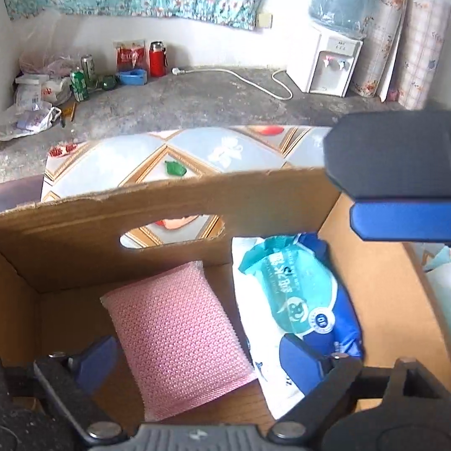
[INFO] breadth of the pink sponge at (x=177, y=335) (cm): 8.4
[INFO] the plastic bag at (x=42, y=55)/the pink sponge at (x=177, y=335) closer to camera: pink sponge
